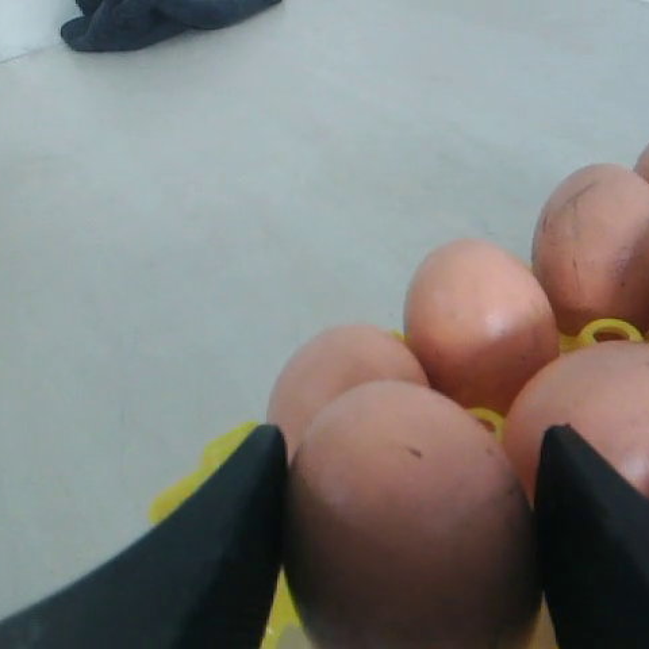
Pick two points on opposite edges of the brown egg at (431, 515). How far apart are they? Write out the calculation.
Physical size ≈ 3.7 cm
Endpoints: (288, 515), (530, 515)
Apparent size = 530 - 288 = 242 px
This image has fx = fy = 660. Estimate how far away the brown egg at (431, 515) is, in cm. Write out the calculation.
Distance from the camera = focal length · physical size / apparent size = 660 · 3.7 / 242 = 10.1 cm
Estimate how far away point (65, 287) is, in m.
0.33
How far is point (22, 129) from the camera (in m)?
0.50
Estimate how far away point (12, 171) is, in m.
0.44
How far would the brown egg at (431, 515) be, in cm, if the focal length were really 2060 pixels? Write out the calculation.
Distance from the camera = focal length · physical size / apparent size = 2060 · 3.7 / 242 = 31.5 cm
